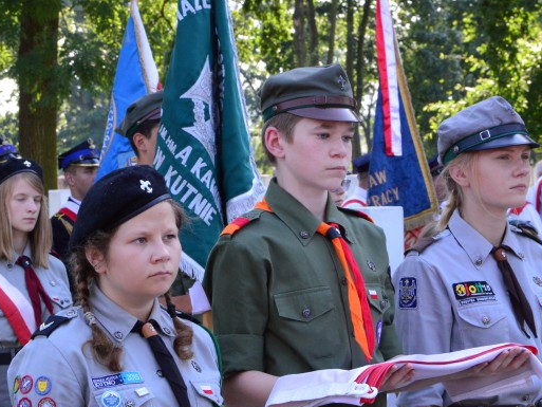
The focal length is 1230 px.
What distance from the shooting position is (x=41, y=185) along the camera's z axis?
5531mm

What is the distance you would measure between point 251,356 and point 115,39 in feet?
51.6

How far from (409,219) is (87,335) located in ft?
15.2

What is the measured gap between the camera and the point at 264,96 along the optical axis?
390cm

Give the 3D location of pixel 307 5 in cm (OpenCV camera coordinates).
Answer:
(98, -524, 3247)

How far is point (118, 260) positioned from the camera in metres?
3.25

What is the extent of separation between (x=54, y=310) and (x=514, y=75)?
1681 cm

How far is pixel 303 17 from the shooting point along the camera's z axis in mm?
31066

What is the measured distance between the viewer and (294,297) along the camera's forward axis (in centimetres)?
363

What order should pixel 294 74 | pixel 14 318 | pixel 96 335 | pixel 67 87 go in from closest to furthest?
pixel 96 335, pixel 294 74, pixel 14 318, pixel 67 87

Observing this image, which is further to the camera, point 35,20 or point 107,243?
point 35,20

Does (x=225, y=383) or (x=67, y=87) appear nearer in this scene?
(x=225, y=383)

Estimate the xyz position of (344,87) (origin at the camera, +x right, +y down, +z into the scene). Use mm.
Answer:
(233, -366, 3848)

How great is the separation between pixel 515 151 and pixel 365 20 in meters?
28.0

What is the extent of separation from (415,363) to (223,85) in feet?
7.21

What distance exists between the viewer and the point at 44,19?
55.1ft

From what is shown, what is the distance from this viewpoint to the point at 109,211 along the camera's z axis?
10.7ft

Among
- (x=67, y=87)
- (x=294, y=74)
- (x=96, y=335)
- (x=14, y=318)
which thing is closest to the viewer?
(x=96, y=335)

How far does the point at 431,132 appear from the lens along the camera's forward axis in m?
32.8

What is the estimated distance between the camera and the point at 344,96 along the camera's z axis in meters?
3.81

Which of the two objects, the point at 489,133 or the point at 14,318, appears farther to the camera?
the point at 14,318

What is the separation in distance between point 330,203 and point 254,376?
2.14 ft

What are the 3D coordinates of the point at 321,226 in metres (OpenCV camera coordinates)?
(0.16, 0.07, 3.74)
